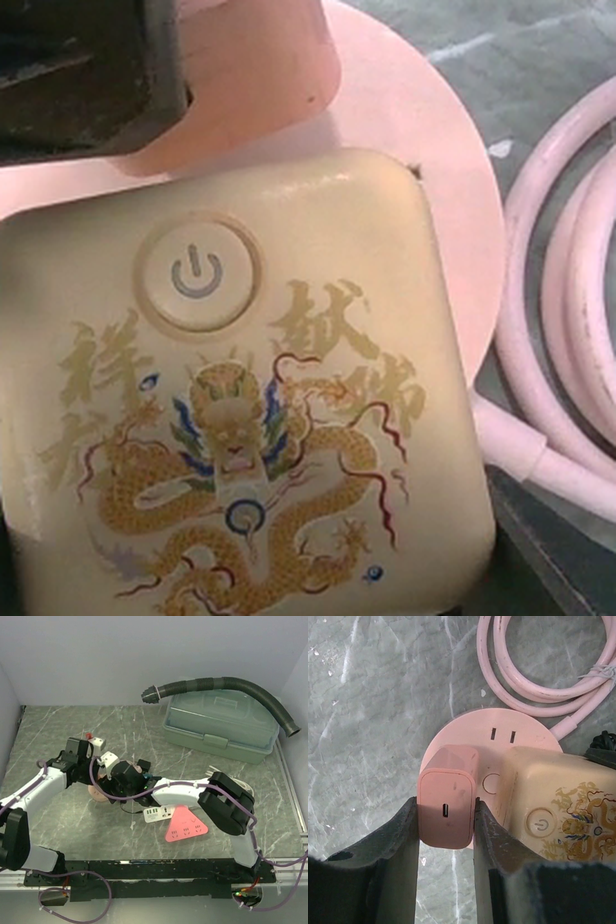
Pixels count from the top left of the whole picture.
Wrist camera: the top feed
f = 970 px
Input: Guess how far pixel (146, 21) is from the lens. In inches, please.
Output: Around 3.8 inches.
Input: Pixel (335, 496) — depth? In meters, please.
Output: Around 0.110 meters.
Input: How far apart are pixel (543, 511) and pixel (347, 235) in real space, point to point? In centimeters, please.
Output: Around 4.1 centimeters.
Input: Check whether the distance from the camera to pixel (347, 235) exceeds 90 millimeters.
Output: Yep.
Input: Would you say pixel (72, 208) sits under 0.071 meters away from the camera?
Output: Nope.
